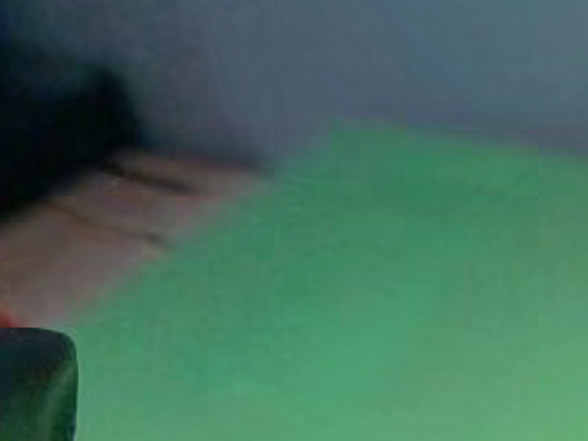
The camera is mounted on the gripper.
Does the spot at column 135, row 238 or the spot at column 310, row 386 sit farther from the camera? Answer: the spot at column 135, row 238
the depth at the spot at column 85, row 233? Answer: 83.0 centimeters
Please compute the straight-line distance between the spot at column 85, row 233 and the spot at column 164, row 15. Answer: 25.4 centimeters
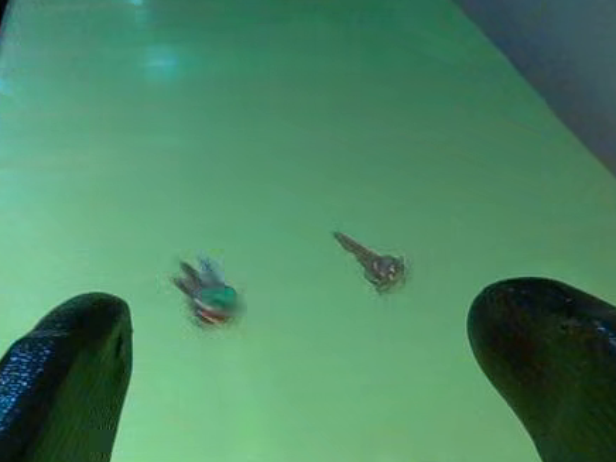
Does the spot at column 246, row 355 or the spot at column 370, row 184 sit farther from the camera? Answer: the spot at column 370, row 184
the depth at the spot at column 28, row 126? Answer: 41.7 centimeters
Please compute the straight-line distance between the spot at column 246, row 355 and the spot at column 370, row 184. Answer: 15.9 centimeters
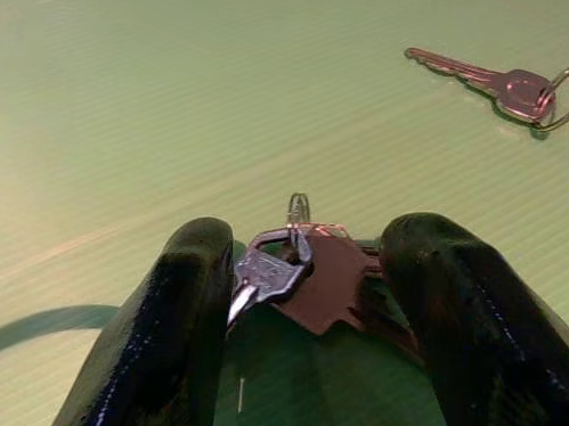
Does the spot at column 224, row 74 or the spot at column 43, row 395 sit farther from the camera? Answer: the spot at column 224, row 74
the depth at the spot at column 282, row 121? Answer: 14.7 centimeters
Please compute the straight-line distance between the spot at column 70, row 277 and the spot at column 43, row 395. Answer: 2.9 centimeters
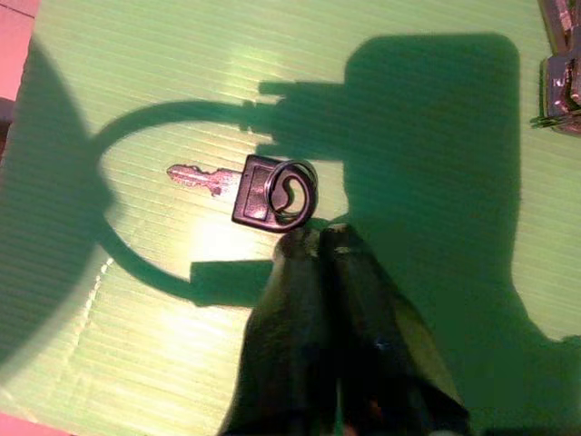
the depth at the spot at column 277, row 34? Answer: 10.8 centimeters
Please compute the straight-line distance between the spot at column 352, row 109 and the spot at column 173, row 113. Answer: 5.5 centimeters
